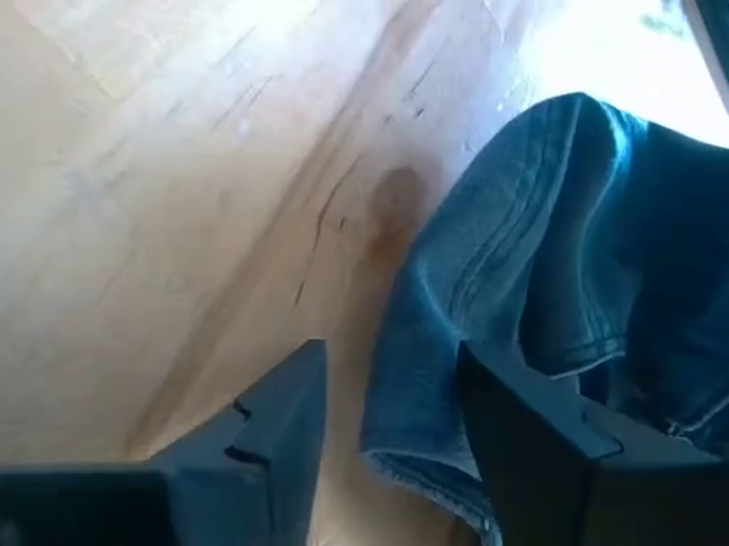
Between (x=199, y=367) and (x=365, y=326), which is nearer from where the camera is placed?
(x=199, y=367)

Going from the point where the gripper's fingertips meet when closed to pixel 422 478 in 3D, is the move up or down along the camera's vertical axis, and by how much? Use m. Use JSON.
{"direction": "down", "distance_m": 0.027}

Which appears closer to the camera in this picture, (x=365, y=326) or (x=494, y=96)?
(x=365, y=326)

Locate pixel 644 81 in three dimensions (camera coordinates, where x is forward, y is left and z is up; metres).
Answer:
(0.308, -0.173, 0.119)

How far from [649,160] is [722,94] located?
416 mm

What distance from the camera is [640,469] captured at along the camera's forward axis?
0.054 meters

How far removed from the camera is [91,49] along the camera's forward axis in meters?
0.088

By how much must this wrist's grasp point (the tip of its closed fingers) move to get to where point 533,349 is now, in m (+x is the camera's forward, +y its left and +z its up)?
(0.010, -0.033, 0.001)

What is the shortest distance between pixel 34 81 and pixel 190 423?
0.065 m

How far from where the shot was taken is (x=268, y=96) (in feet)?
0.369

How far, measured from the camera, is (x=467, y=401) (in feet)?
0.327

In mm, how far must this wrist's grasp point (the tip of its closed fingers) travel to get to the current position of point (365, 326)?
15

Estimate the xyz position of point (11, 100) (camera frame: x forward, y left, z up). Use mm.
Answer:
(78, 57, 28)

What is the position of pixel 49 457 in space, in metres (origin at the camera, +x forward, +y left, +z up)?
(0.074, 0.049, -0.029)

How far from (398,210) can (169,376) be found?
7.5cm

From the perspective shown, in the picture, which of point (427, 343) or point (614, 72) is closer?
point (427, 343)

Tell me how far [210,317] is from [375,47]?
9.2cm

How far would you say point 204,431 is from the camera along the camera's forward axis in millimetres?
64

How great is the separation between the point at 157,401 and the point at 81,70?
6.0cm

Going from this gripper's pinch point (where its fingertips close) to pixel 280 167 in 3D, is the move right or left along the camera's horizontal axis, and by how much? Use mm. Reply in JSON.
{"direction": "left", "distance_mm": 27}

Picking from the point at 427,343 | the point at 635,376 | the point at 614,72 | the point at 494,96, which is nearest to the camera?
the point at 427,343

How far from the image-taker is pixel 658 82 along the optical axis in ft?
1.074

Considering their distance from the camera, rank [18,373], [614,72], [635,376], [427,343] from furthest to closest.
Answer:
[614,72] → [635,376] → [427,343] → [18,373]

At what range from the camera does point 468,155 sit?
163 mm

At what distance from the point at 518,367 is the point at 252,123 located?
7.5 centimetres

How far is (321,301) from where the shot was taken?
11.3 centimetres

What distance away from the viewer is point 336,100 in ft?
0.416
